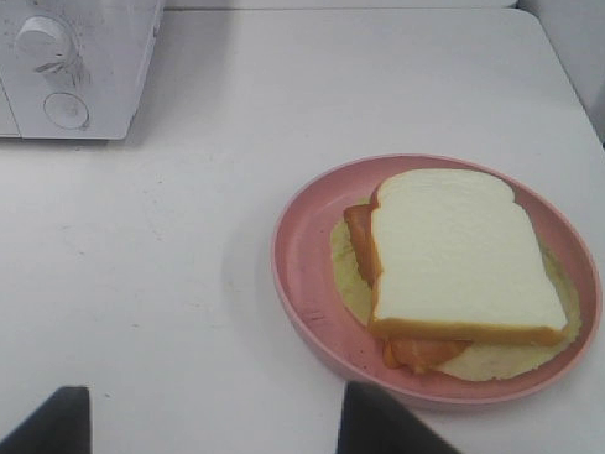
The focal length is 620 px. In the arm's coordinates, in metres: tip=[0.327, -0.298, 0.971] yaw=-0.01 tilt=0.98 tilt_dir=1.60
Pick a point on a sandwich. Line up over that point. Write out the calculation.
Sandwich: pixel (455, 260)
Where the gripper would land: below the picture
Offset right in the picture ≈ 0.143 m
Offset up in the picture ≈ 0.179 m
Picture right, in the arm's axes = (cos(yaw), sin(yaw)) = (cos(-0.01), sin(-0.01)) = (1.000, -0.010)
Picture up, in the arm's axes = (-sin(yaw), cos(yaw)) = (0.010, 1.000)
Move = offset right × picture right + offset up × picture up = 0.143 × (1.000, -0.010) + 0.179 × (0.010, 1.000) = (0.145, 0.178) m
Target = tip + move = (0.327, -0.298) + (0.145, 0.178) = (0.472, -0.120) m
Distance to move = √(0.145² + 0.178²) = 0.230 m
Lined up before the move (within 0.02 m)? 0.230 ≥ 0.02, so no
